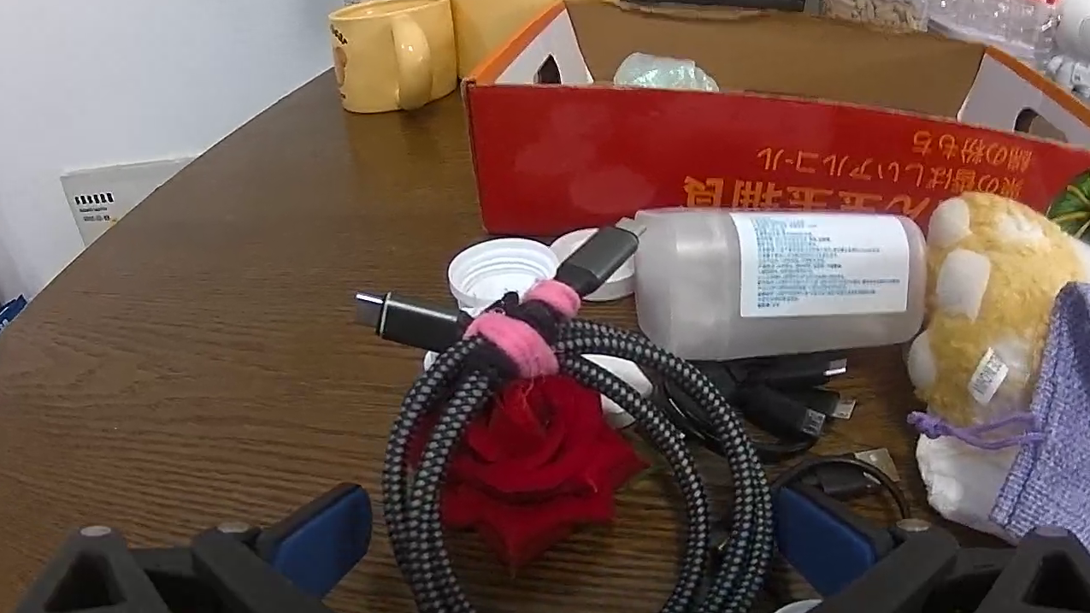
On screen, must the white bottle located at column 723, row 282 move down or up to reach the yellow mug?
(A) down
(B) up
(B) up
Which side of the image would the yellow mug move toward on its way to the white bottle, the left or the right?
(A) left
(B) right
(B) right
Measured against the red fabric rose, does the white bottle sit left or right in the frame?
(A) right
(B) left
(A) right
